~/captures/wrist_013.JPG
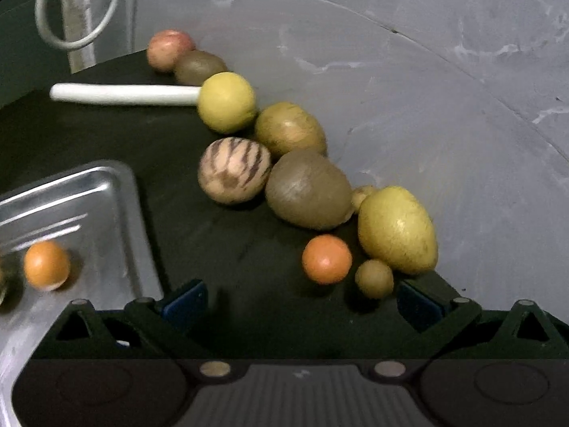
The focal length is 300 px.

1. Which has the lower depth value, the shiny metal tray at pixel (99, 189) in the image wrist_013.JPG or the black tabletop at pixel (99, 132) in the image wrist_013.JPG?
The shiny metal tray
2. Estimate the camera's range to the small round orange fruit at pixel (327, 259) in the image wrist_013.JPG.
7.3 in
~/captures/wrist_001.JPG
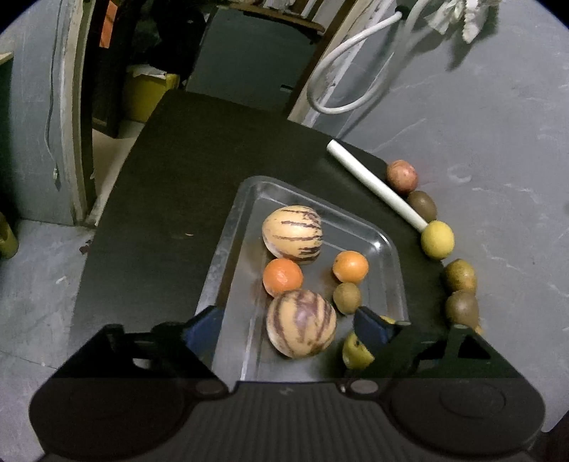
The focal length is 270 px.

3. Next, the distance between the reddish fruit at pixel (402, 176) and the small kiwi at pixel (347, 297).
12.4 in
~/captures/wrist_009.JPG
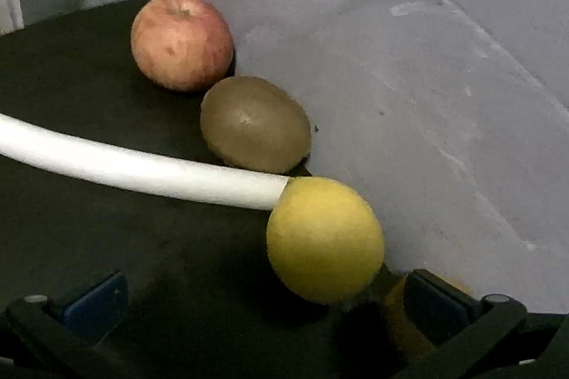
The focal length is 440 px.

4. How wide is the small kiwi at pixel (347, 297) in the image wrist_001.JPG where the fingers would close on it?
1.0 in
